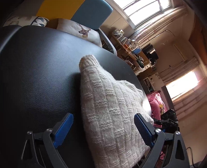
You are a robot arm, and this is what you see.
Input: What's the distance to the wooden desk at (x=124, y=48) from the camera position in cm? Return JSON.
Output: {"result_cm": 98.8}
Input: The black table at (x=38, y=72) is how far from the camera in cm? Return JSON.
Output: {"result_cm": 13.3}
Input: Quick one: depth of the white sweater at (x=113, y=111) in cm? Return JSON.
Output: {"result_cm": 13.2}
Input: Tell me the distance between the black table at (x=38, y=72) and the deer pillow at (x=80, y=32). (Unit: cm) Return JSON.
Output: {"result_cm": 62.2}
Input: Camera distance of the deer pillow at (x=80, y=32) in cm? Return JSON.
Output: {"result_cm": 53.8}
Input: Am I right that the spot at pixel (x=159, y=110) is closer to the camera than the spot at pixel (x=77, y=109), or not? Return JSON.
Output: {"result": false}
